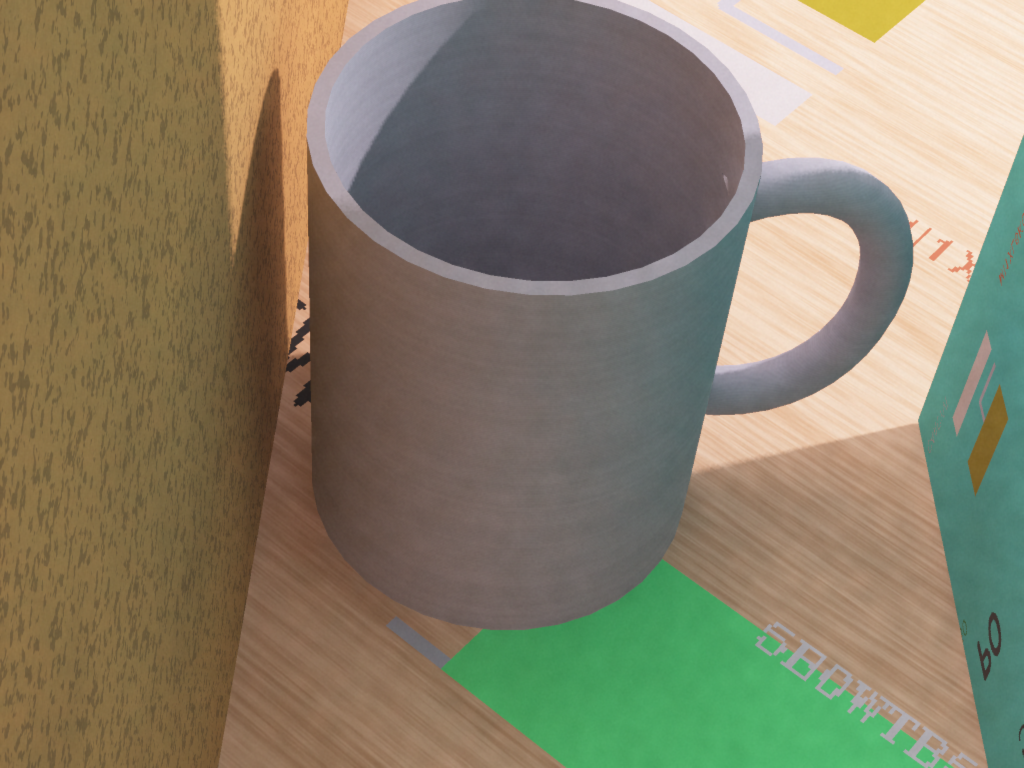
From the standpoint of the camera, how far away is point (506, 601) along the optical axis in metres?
0.357

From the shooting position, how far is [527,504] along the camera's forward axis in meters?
0.334

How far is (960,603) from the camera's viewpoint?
37.2cm

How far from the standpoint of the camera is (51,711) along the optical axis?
0.193 metres

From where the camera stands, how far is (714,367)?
344mm

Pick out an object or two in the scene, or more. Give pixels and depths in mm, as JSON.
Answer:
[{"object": "mug", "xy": [544, 388], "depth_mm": 310}]

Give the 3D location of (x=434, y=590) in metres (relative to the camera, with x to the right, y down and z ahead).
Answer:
(-0.015, 0.039, 0.358)

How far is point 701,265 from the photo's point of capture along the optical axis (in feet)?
0.995

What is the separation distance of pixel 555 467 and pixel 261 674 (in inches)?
2.88

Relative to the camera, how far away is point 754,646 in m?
0.366

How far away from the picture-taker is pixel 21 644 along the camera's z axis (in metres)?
0.177

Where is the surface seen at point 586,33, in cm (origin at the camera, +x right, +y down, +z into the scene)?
(1.4, -6.4, 34.5)

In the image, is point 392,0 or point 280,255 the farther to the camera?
point 392,0

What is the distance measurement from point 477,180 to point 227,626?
10.1 cm

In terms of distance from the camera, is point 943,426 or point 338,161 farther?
point 943,426

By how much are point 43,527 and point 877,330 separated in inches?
8.49

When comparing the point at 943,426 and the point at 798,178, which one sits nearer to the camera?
the point at 798,178

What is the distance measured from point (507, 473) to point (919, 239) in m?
0.158
